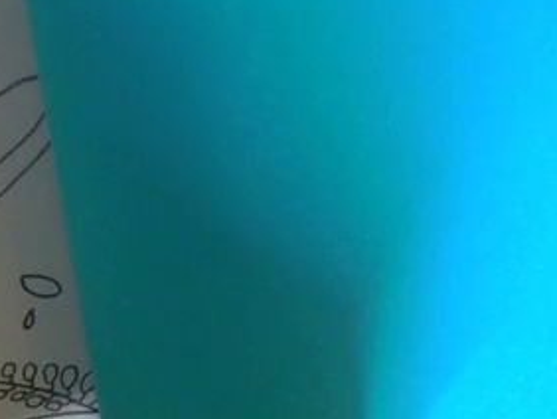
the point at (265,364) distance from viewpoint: 91 millimetres
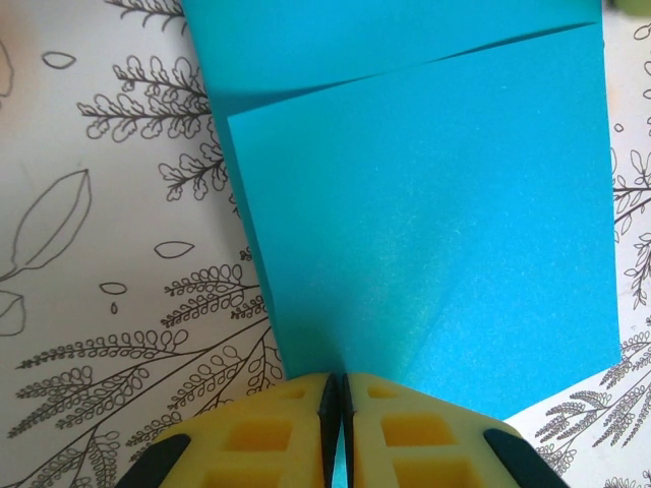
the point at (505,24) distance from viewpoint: 90 millimetres
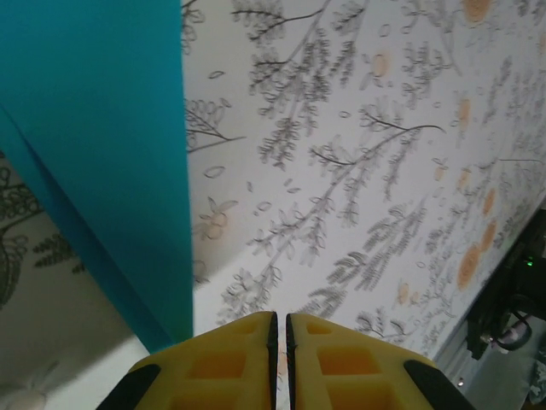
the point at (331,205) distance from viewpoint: 139 millimetres
